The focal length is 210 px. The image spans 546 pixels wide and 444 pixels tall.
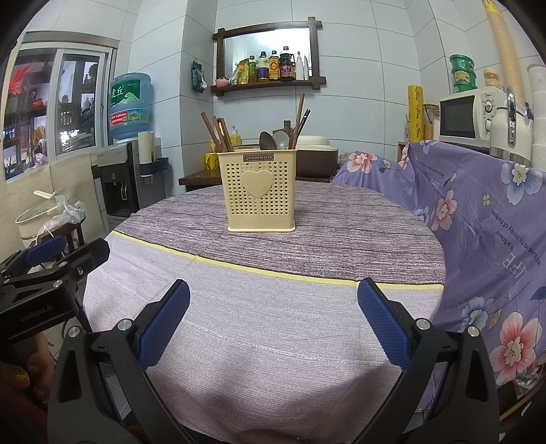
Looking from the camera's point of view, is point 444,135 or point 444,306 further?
point 444,135

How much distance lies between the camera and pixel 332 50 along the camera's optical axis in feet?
3.282

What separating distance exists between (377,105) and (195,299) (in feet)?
4.686

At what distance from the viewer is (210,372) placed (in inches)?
5.56

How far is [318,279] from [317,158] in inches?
27.41

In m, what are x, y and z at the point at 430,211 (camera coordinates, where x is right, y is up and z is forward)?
(0.666, 0.039, 0.708)

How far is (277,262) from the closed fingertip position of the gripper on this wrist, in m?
0.179

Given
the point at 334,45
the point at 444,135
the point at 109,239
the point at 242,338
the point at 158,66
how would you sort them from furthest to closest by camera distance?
the point at 334,45 → the point at 158,66 → the point at 444,135 → the point at 109,239 → the point at 242,338

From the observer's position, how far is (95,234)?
926mm

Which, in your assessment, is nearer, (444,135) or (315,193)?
(315,193)

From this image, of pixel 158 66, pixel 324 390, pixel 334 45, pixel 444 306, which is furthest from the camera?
pixel 334 45

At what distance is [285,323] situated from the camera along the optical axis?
0.198 m

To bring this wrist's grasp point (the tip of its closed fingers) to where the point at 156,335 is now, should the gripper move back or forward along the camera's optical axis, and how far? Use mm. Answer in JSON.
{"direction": "back", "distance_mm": 62}

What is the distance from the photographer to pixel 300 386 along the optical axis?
5.07 inches

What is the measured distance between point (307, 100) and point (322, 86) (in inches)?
5.49

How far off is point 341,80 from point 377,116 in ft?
1.103

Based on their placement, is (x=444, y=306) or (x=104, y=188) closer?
(x=444, y=306)

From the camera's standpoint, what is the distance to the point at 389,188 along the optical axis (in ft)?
2.631

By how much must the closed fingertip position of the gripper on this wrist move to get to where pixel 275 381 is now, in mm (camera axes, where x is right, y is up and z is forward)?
(0, -96, 6)

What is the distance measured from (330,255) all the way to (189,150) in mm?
1106

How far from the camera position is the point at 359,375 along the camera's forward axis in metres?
0.131

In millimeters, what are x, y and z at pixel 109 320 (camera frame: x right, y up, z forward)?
(-199, -122, 174)

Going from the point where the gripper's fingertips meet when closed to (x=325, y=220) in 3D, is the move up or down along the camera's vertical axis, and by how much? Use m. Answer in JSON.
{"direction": "up", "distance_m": 0.036}

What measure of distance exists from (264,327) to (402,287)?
182 mm

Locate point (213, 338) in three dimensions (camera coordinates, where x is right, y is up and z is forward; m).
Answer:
(-0.059, -0.117, 0.178)

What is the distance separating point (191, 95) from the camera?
1.036 meters

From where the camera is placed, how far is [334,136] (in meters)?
1.239
